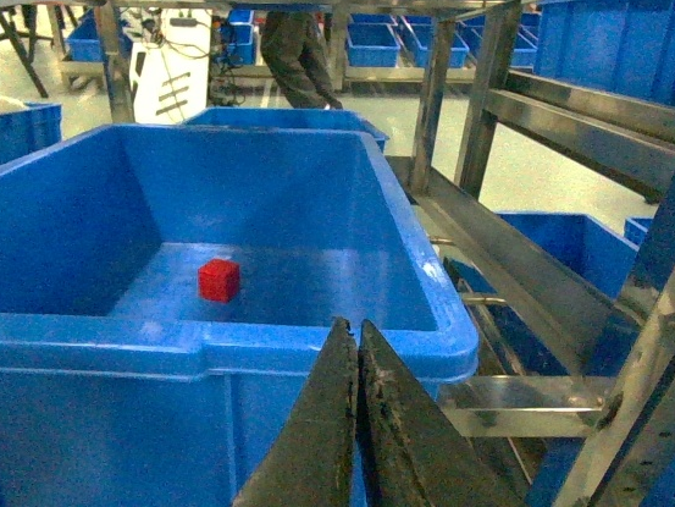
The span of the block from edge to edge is 4.8 centimetres.
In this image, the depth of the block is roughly 54.4 centimetres.
